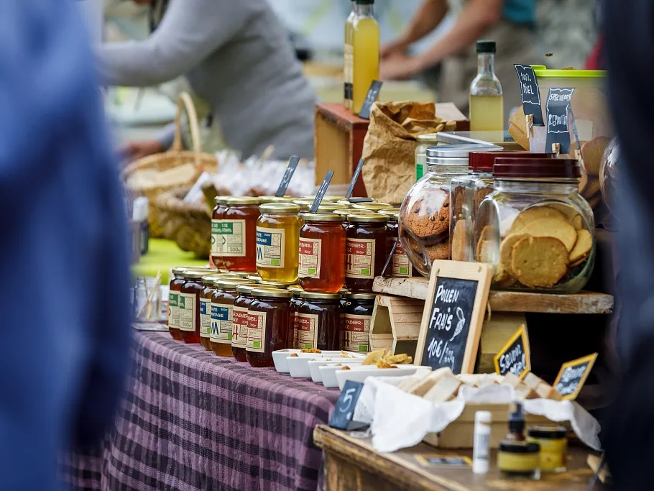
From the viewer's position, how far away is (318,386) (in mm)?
3709

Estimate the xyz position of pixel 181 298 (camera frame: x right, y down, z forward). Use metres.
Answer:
(-0.38, 0.14, 4.66)

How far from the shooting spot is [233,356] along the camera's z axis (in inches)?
170

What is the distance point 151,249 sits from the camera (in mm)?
7101

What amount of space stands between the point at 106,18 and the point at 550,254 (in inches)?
290

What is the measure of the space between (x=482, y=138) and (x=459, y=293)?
3.25 feet

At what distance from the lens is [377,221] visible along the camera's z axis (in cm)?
408

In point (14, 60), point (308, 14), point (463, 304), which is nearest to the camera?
point (14, 60)

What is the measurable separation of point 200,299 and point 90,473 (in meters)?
0.70

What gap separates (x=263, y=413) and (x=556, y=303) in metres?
0.74

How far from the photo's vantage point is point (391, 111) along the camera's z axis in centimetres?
479

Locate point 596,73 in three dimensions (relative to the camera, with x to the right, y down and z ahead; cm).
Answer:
(60, -38, 393)

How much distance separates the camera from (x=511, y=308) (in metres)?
3.42

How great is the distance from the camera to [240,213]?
14.8 feet

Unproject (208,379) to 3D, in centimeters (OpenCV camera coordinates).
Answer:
(-27, 31, 412)

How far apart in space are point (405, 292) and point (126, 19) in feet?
23.8

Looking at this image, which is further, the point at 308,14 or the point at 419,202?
the point at 308,14

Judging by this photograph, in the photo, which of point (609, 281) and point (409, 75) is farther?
point (409, 75)

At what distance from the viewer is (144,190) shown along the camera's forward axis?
23.9 ft

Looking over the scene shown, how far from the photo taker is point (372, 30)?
5283mm

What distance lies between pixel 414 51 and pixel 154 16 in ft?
11.6

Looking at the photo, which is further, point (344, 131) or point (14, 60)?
point (344, 131)

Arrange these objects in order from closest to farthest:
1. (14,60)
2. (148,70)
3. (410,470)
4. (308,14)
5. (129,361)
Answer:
1. (14,60)
2. (129,361)
3. (410,470)
4. (148,70)
5. (308,14)
